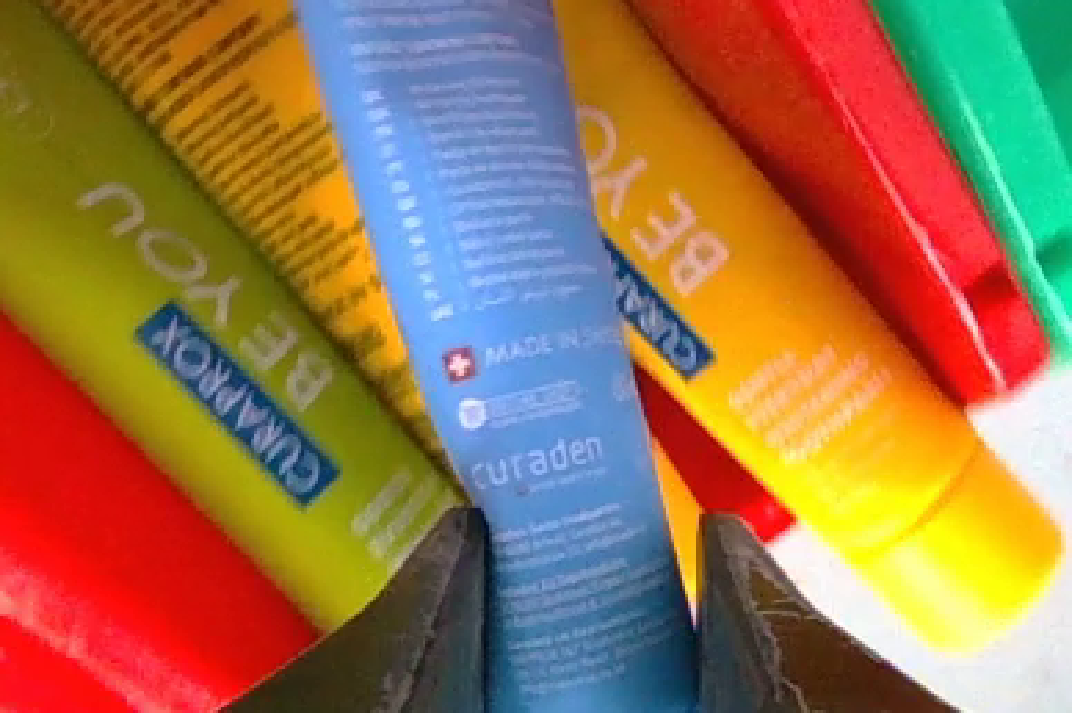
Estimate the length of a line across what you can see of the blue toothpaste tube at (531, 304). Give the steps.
Physical size ≈ 2.6 cm
Endpoints: (407, 336), (613, 284)
Size in pixels = √((613 − 407)² + (336 − 284)²) = 212 px
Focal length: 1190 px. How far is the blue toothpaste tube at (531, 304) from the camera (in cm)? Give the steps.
Distance from the camera = focal length × physical size / size in pixels = 1190 × 2.6 / 212 = 14.6 cm
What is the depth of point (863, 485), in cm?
17.4
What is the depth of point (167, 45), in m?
0.153
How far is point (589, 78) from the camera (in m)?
0.168
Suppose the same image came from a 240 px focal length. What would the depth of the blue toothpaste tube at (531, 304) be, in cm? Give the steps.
Distance from the camera = focal length × physical size / size in pixels = 240 × 2.6 / 212 = 2.9 cm
